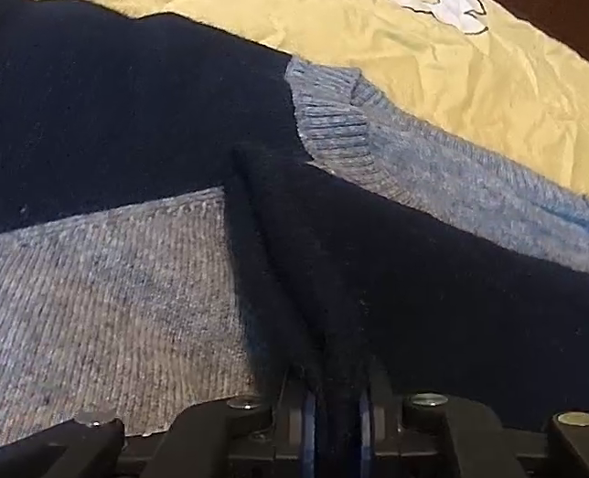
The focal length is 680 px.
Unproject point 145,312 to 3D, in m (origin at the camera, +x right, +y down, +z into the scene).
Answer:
(-0.032, 0.016, 0.147)

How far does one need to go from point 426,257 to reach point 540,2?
2145 millimetres

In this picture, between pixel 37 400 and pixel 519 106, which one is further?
pixel 519 106

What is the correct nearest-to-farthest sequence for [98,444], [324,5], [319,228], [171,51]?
1. [98,444]
2. [319,228]
3. [171,51]
4. [324,5]

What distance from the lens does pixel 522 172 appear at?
0.963ft

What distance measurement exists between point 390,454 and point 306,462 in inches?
0.50

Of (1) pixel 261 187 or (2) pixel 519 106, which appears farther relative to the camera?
(2) pixel 519 106

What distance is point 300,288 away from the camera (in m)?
0.157

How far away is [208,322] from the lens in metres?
0.154

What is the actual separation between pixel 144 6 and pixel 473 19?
9.69 inches

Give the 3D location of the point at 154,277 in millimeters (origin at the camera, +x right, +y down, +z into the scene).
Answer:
(-32, 9, 155)

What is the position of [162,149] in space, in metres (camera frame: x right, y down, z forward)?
(-0.037, -0.025, 0.188)

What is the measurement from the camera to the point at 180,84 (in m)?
0.213

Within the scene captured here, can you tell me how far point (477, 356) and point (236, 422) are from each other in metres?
0.093

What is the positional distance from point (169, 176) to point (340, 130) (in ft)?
0.254

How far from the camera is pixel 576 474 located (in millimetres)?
81

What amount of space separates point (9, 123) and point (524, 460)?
14.2cm

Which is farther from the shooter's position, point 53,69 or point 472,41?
point 472,41

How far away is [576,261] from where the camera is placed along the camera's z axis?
0.852 feet

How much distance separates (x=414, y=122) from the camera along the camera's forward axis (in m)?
0.277

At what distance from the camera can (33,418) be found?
11.6cm

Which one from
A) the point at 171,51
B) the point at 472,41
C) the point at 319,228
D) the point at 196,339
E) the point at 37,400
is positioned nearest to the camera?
the point at 37,400

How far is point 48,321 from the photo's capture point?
13.2 cm
